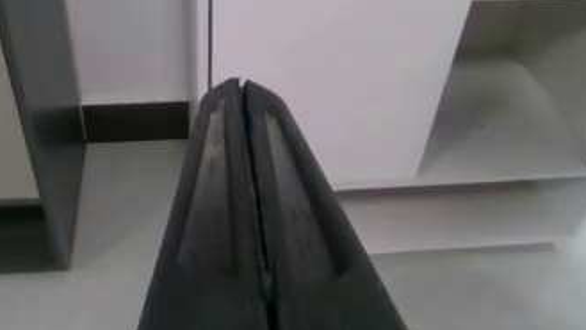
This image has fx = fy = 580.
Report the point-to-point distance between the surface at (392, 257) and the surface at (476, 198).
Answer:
13.7 cm
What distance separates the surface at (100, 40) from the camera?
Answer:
80.5 cm
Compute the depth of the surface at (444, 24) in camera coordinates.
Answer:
58.0 cm
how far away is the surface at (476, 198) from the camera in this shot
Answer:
83.1 cm
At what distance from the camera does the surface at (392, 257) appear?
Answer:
81.4 cm
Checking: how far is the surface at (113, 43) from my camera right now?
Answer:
81.2 cm
